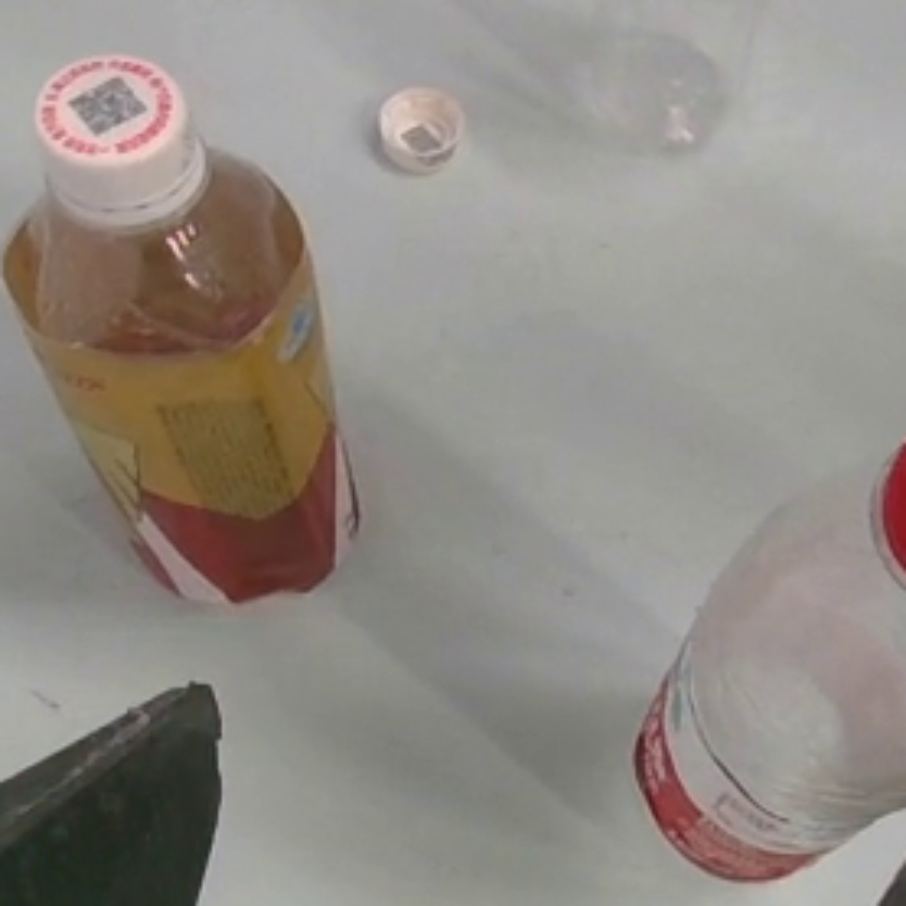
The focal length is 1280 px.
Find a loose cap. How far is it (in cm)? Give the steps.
Pixel: (418, 125)
Endpoints: (376, 118), (461, 140)
Apparent span = sqrt((461 - 376)^2 + (140 - 118)^2) = 88 px
Actual span: about 3.2 cm
Distance = focal length * actual span / apparent span = 1280 * 3.2 / 88 = 46.5 cm
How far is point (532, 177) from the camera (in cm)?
47.6
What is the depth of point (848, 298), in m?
0.472
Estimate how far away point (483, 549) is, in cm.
41.8
